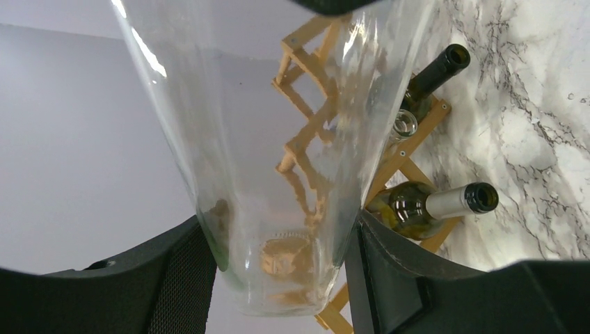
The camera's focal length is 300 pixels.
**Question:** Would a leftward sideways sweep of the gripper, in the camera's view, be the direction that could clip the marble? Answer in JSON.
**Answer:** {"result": "no"}

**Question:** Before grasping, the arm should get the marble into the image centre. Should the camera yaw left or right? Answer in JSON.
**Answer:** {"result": "right"}

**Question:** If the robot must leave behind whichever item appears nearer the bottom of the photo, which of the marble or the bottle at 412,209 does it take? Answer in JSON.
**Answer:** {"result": "the marble"}

